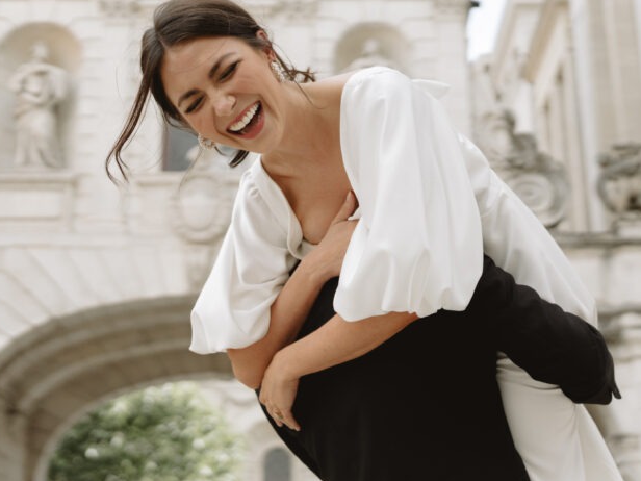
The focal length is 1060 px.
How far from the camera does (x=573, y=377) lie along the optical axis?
153cm

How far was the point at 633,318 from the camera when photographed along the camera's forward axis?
12321mm

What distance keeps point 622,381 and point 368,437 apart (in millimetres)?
11682

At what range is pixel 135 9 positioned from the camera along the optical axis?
14.6m

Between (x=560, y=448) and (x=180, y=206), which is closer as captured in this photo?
(x=560, y=448)

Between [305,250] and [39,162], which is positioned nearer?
[305,250]

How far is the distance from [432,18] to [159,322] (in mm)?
5563

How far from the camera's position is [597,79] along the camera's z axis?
1585 centimetres

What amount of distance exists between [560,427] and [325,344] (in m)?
0.39

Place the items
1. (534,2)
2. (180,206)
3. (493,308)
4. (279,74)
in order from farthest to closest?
1. (534,2)
2. (180,206)
3. (279,74)
4. (493,308)

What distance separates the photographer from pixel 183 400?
25474 millimetres

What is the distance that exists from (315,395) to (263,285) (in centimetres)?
22

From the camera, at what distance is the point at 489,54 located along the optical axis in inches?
1006

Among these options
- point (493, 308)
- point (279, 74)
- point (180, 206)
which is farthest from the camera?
point (180, 206)

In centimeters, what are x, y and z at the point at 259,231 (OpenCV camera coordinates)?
(-11, -2, 186)

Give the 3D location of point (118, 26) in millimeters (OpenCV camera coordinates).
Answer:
(-2763, -2921, 14633)

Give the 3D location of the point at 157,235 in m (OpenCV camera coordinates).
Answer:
(-2.03, -0.06, 13.31)

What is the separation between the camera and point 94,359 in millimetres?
15191

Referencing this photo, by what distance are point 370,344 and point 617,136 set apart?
14.2m

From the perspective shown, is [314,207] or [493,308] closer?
[493,308]

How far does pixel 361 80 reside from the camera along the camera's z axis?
5.48ft

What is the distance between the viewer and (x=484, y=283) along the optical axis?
1.51 meters

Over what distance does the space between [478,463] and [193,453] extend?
23843 millimetres
